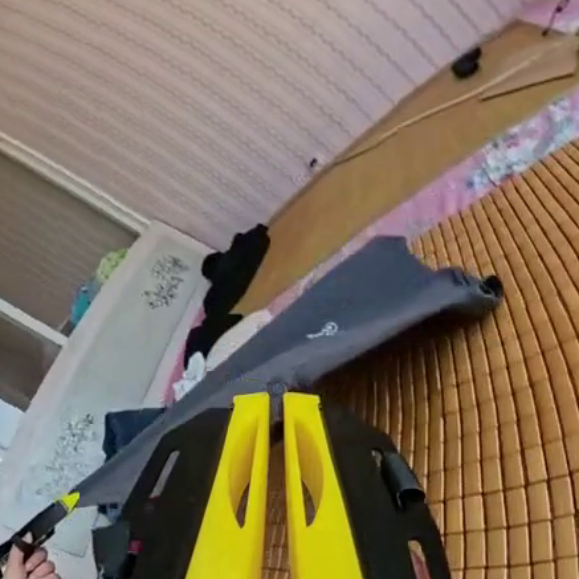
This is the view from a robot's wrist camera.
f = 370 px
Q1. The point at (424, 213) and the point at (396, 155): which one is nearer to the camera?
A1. the point at (424, 213)

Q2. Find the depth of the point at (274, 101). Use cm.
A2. 146.4 cm

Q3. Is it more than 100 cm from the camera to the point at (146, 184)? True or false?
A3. true

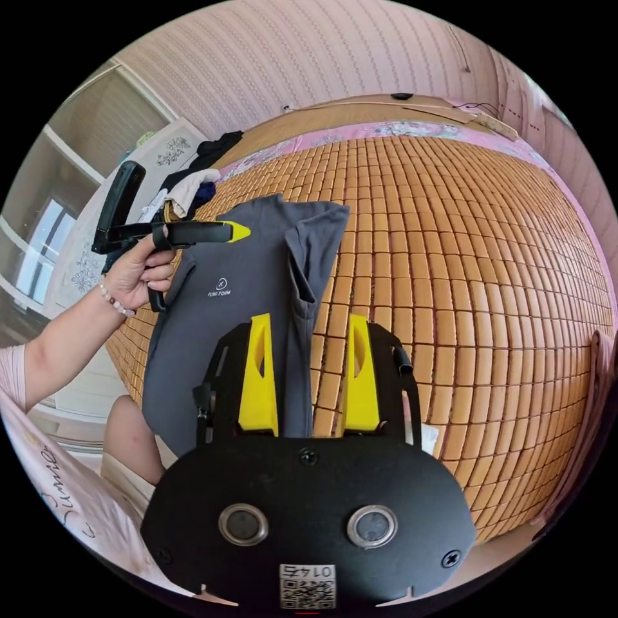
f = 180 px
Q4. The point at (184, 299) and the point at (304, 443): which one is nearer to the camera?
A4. the point at (304, 443)

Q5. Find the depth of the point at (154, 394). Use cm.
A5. 26.4 cm

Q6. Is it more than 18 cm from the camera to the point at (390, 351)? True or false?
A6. false

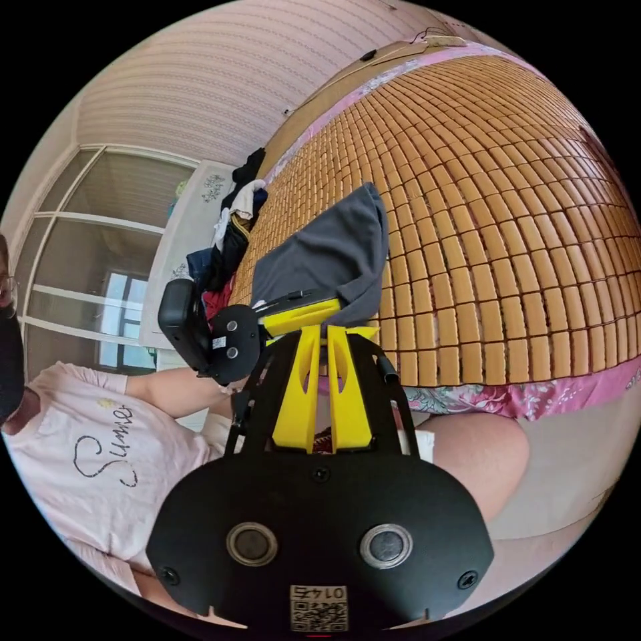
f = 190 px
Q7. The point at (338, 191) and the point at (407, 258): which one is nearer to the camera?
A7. the point at (407, 258)

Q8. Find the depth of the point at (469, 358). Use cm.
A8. 13.3 cm

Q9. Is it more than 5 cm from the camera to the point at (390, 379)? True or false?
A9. true

